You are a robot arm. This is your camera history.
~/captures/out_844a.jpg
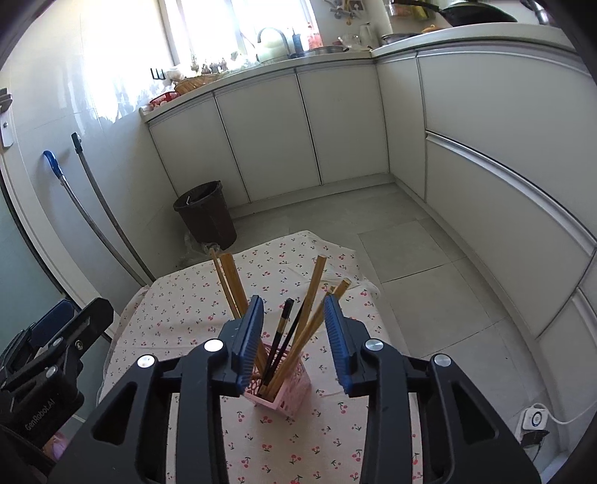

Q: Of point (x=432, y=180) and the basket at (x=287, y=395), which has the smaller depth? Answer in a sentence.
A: Of point (x=432, y=180) and the basket at (x=287, y=395), the camera is closer to the basket at (x=287, y=395).
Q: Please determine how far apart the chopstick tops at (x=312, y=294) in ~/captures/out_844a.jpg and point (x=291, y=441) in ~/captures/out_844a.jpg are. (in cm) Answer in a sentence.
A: The distance from the chopstick tops at (x=312, y=294) in ~/captures/out_844a.jpg to point (x=291, y=441) in ~/captures/out_844a.jpg is 22.2 cm.
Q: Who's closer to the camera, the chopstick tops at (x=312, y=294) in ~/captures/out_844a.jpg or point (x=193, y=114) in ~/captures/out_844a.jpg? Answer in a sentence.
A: Of the chopstick tops at (x=312, y=294) in ~/captures/out_844a.jpg and point (x=193, y=114) in ~/captures/out_844a.jpg, nearest the camera position is the chopstick tops at (x=312, y=294) in ~/captures/out_844a.jpg.
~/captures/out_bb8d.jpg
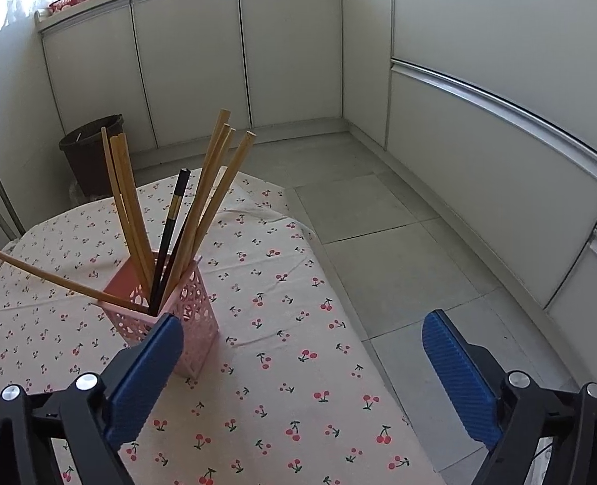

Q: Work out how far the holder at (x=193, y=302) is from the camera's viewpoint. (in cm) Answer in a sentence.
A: As far as I can tell, the holder at (x=193, y=302) is 25.9 cm from the camera.
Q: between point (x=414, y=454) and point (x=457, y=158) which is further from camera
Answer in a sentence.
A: Of point (x=414, y=454) and point (x=457, y=158), the one farther from the camera is point (x=457, y=158).
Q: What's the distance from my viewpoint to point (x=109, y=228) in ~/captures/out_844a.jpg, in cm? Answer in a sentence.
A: Along the camera's viewing axis, point (x=109, y=228) in ~/captures/out_844a.jpg is 60.4 cm out.
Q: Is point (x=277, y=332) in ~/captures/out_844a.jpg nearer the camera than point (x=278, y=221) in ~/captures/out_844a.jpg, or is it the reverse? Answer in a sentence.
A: In the comparison between point (x=277, y=332) in ~/captures/out_844a.jpg and point (x=278, y=221) in ~/captures/out_844a.jpg, the closer to the camera is point (x=277, y=332) in ~/captures/out_844a.jpg.
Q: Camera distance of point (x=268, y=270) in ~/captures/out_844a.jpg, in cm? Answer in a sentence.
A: Point (x=268, y=270) in ~/captures/out_844a.jpg has a depth from the camera of 51.0 cm.
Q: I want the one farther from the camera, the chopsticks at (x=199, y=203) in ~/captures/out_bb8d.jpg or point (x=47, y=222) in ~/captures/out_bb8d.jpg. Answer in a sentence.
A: Between the chopsticks at (x=199, y=203) in ~/captures/out_bb8d.jpg and point (x=47, y=222) in ~/captures/out_bb8d.jpg, the one lying at greater depth is point (x=47, y=222) in ~/captures/out_bb8d.jpg.
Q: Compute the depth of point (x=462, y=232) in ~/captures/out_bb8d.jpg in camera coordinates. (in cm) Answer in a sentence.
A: Relative to the camera, point (x=462, y=232) in ~/captures/out_bb8d.jpg sits at a depth of 76.1 cm.
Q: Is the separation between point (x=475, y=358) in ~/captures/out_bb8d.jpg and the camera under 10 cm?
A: Yep.
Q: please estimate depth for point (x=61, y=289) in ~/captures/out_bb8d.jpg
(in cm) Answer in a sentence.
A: From where the picture was taken, point (x=61, y=289) in ~/captures/out_bb8d.jpg is about 35.8 cm away.
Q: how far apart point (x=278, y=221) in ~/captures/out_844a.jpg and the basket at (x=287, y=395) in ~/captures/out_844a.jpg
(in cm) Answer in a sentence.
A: The segment joining point (x=278, y=221) in ~/captures/out_844a.jpg and the basket at (x=287, y=395) in ~/captures/out_844a.jpg has a length of 102.8 cm.
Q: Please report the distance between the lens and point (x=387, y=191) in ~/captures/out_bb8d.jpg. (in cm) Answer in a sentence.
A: Seen from the camera, point (x=387, y=191) in ~/captures/out_bb8d.jpg lies at a depth of 97.5 cm.
